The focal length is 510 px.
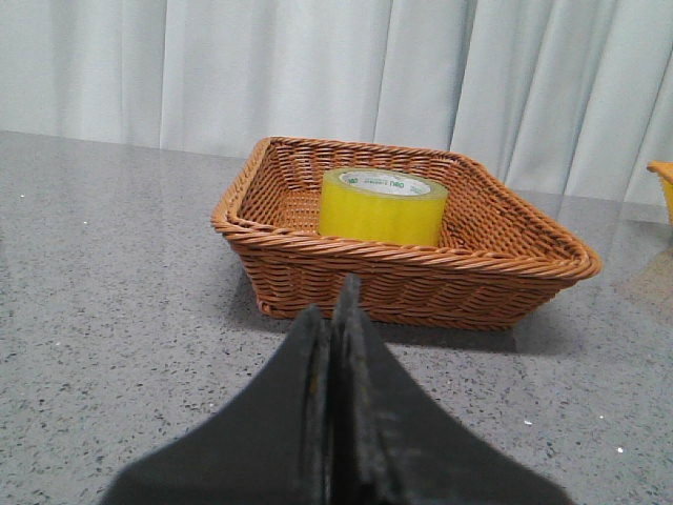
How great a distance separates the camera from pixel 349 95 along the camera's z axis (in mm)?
750

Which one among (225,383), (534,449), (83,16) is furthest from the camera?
(83,16)

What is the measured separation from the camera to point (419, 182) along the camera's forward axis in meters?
0.481

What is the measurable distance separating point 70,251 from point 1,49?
0.498m

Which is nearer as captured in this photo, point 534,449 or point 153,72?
point 534,449

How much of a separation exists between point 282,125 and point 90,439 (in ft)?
1.964

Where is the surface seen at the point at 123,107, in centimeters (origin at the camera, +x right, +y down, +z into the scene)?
(-31.1, -17.6, 75.4)

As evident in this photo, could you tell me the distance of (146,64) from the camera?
733 mm

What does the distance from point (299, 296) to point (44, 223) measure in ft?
0.868

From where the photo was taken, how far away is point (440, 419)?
7.5 cm

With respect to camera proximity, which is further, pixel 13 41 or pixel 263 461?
pixel 13 41

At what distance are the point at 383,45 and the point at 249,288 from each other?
18.81 inches

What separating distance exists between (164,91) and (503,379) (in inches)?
24.85

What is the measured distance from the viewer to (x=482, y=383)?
29.6 cm

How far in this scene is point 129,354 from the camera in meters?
0.285

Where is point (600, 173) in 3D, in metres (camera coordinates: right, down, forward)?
(0.404, -0.086, 0.796)

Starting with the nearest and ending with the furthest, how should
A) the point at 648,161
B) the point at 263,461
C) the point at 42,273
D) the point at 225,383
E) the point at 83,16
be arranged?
the point at 263,461 < the point at 225,383 < the point at 42,273 < the point at 83,16 < the point at 648,161

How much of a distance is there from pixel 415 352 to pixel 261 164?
0.256 meters

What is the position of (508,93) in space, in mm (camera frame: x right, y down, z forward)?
(247, -197, 750)

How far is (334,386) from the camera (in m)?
0.103

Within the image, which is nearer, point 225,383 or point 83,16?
point 225,383

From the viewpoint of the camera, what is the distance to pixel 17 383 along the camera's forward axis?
251 mm

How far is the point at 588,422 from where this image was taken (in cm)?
27.4
